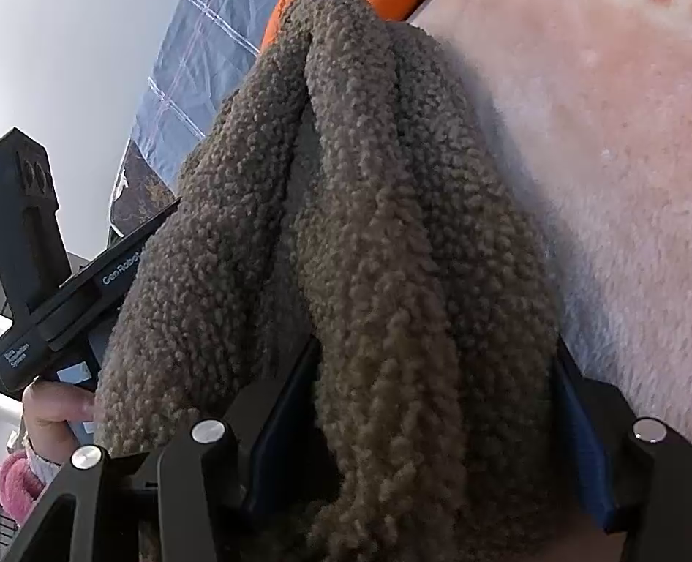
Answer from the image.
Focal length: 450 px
> I want to know how far the spot at <126, 161> is from the camera. A rough figure will do. Write numbers in words.
one thousand four hundred twenty-seven millimetres
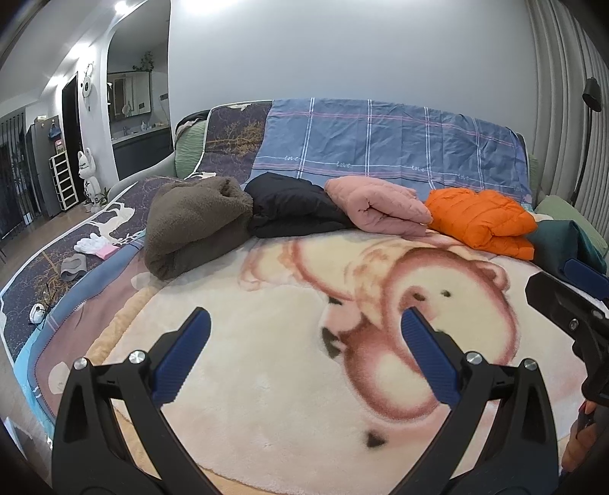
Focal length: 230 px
> I want to know how far the spot at <327, 393> is from the camera. A rough figure will do. Write numbers in words.
two hundred fifteen millimetres
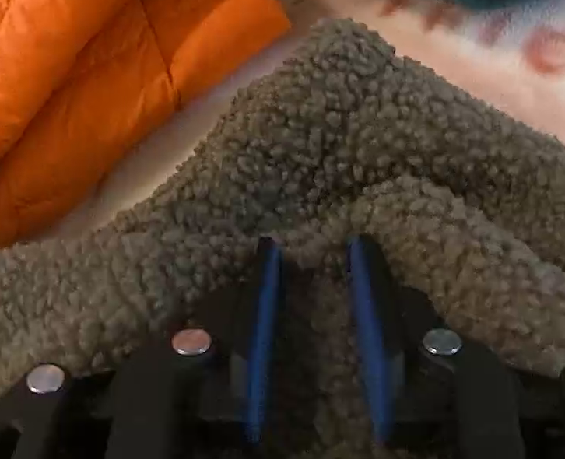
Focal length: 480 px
> I want to know how far the spot at <443, 47> is from the camera. A rough figure will do. Write numbers in words.
one hundred ninety-two millimetres
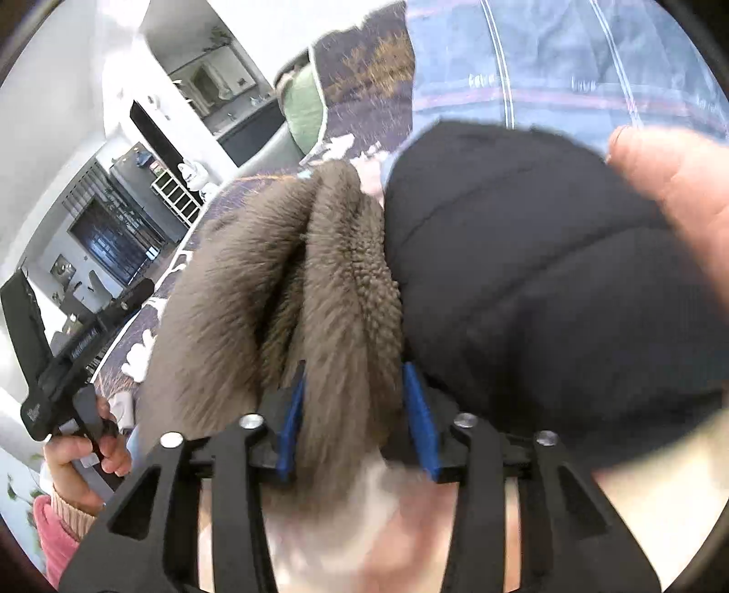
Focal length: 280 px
> I want to know how far the spot at <205, 108> is from the camera. A rough figure will do. Write numbers in words.
two thousand three hundred seventy-eight millimetres
